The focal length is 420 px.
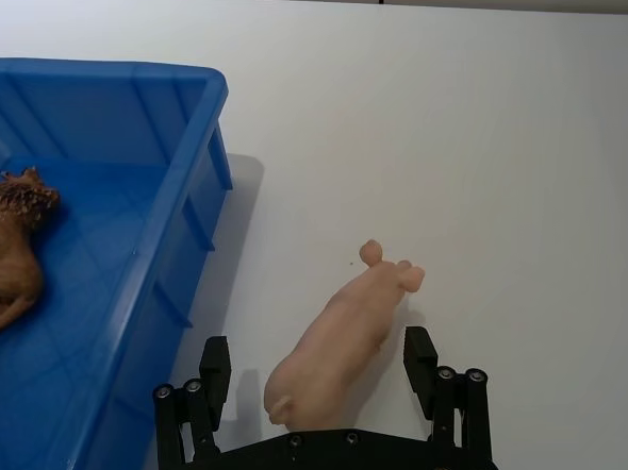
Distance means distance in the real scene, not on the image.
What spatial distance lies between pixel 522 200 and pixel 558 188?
0.03 meters

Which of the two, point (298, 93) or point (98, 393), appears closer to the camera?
point (98, 393)

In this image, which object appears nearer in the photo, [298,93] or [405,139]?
[405,139]

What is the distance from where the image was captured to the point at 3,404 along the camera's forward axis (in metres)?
0.19

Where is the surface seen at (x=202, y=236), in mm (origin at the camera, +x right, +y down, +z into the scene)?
(-61, 1, 228)

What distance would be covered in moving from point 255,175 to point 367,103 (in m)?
0.11

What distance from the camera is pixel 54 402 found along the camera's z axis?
19.3cm

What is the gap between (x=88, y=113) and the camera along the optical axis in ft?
0.81

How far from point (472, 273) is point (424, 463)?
148mm

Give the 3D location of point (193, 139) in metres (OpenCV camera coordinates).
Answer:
(-0.058, -0.045, 0.198)

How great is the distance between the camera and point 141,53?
0.37 m

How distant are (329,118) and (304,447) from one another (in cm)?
24.8

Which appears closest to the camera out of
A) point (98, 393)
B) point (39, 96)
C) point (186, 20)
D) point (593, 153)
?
point (98, 393)

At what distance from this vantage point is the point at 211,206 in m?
0.24

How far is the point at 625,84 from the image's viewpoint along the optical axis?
0.33 metres

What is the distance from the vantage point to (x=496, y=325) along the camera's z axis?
0.717 feet

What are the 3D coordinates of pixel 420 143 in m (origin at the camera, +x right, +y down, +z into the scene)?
(0.075, -0.065, 0.298)

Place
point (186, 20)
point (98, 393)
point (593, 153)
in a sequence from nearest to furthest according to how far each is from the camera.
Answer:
point (98, 393), point (593, 153), point (186, 20)

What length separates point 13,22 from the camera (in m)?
0.40

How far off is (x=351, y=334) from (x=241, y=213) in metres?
0.13

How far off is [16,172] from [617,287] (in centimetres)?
37.8

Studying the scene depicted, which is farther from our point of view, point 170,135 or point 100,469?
point 170,135

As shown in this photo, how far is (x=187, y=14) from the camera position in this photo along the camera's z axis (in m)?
0.40
